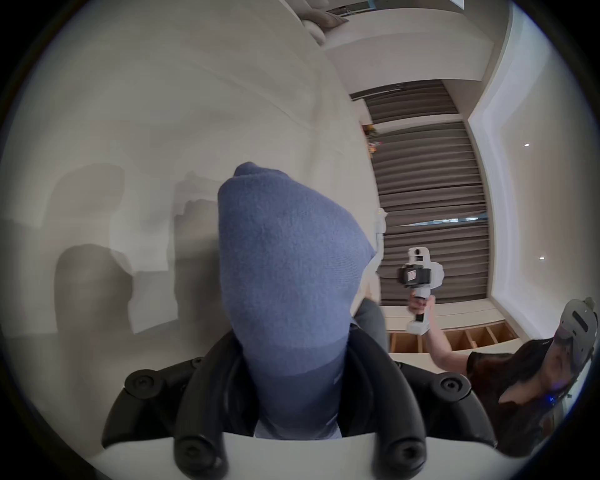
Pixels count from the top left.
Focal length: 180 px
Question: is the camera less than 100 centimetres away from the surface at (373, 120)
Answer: no

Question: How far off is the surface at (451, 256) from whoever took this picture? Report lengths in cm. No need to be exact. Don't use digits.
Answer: two hundred twenty-nine centimetres

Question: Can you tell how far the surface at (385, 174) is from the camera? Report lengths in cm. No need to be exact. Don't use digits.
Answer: two hundred seventy-six centimetres

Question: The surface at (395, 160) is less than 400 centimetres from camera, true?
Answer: yes

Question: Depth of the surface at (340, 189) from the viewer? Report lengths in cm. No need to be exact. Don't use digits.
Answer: thirty-eight centimetres

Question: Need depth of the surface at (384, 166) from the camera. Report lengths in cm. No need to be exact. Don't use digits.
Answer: two hundred seventy-five centimetres

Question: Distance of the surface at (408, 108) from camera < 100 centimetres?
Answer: no

